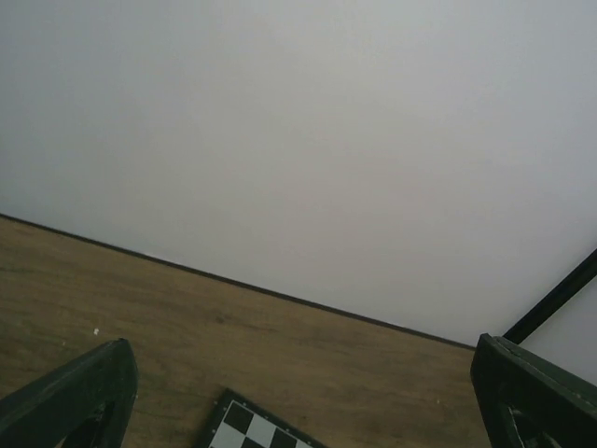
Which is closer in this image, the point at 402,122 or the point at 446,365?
the point at 402,122

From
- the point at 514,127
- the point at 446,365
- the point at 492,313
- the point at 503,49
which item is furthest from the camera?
the point at 492,313

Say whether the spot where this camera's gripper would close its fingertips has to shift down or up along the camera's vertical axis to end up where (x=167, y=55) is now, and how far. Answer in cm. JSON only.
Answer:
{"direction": "up", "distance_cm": 26.3}

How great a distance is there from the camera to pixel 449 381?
0.741 m

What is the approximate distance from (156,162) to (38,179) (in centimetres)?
17.4

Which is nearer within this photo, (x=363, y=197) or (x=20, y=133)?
(x=20, y=133)

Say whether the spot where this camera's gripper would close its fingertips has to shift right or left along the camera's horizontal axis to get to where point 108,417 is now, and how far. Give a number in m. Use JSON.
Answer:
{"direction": "left", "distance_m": 0.045}

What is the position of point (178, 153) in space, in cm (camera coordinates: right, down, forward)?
(-18.8, -11.2, 55.5)

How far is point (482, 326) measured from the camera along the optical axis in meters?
0.919

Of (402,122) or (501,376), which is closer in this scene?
(501,376)

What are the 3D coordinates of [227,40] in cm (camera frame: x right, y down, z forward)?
(-10.0, -24.8, 48.3)

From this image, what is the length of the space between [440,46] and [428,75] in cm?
4.2

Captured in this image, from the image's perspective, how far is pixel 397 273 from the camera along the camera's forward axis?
767 mm

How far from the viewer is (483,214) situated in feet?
2.364

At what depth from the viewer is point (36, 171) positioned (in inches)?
21.06

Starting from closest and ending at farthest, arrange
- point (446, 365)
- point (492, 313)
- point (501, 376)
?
point (501, 376) < point (446, 365) < point (492, 313)

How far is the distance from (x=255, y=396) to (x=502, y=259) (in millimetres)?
610

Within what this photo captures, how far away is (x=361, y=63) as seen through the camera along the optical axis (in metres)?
0.527

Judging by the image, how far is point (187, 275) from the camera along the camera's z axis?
62.7cm

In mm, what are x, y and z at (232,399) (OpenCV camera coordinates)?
(-87, 217, 457)

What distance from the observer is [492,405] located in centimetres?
8.5

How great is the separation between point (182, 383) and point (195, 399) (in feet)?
0.087

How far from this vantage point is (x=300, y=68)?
1.699 feet

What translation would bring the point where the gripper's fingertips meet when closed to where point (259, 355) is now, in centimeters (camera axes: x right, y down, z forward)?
(-6.6, 16.2, 46.6)

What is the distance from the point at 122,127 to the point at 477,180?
0.604 metres

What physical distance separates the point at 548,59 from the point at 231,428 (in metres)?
0.701

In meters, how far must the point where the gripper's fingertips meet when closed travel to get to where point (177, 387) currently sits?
0.424
